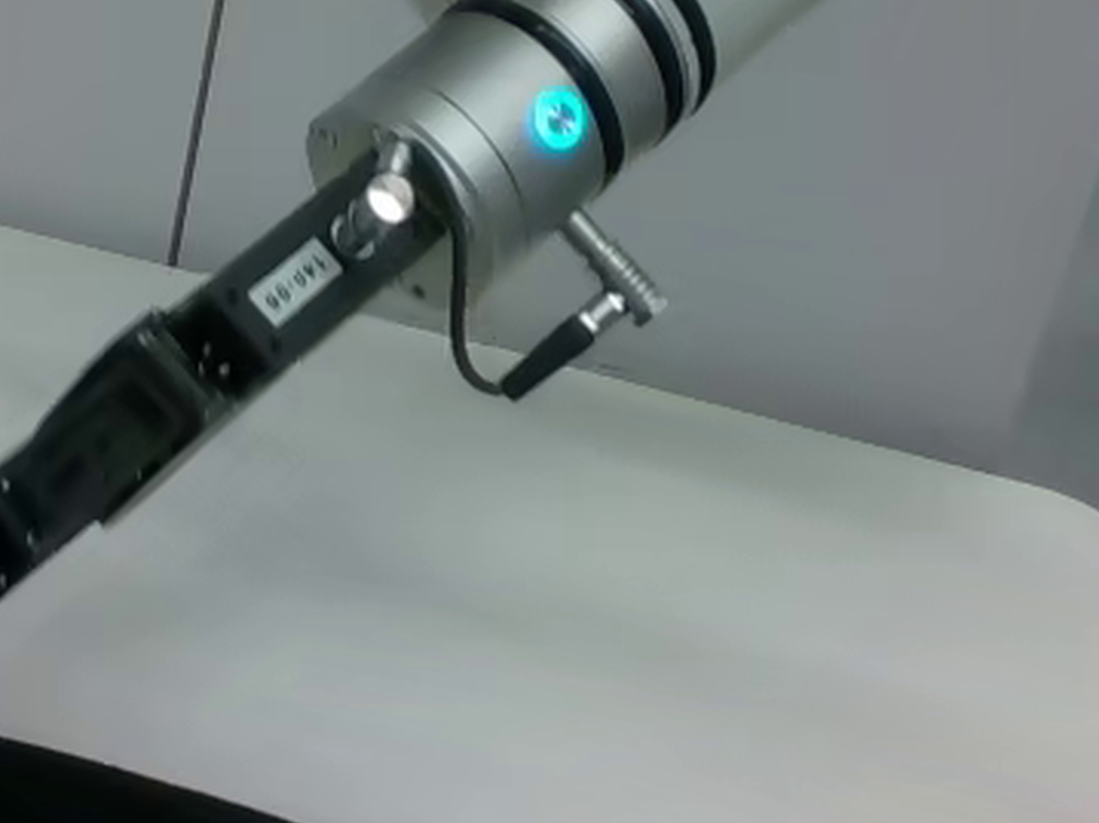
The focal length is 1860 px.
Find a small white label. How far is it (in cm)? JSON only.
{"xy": [310, 270], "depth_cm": 42.5}
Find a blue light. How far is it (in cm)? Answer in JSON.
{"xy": [561, 108], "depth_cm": 45.1}
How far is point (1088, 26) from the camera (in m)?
0.808
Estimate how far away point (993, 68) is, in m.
0.818
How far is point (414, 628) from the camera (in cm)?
56.0
